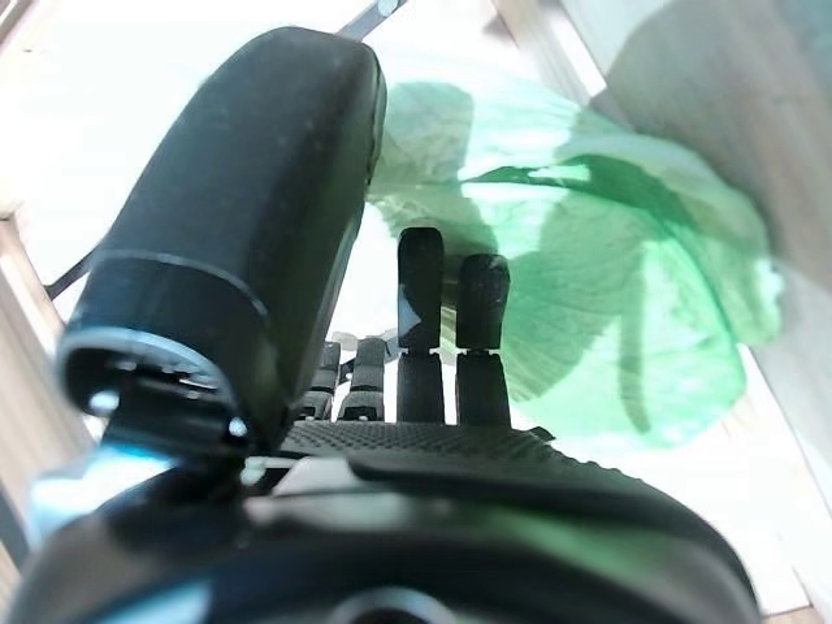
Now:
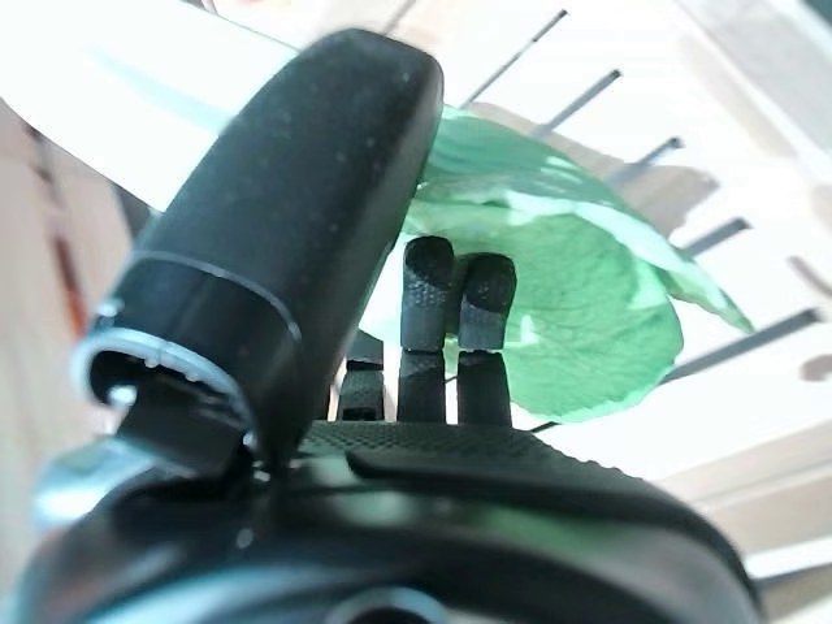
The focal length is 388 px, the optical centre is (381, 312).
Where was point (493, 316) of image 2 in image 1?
moved
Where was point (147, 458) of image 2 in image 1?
moved
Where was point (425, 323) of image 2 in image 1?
moved
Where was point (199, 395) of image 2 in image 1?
on the gripper
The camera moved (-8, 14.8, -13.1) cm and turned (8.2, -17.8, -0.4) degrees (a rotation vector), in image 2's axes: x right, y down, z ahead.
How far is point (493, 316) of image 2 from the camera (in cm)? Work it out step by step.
Match in image 1: it moved, so can't triangulate
Depth by eye ≈ 11.3 cm
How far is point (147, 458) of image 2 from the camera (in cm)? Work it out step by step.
Match in image 1: it moved, so can't triangulate
Depth by eye ≈ 5.0 cm
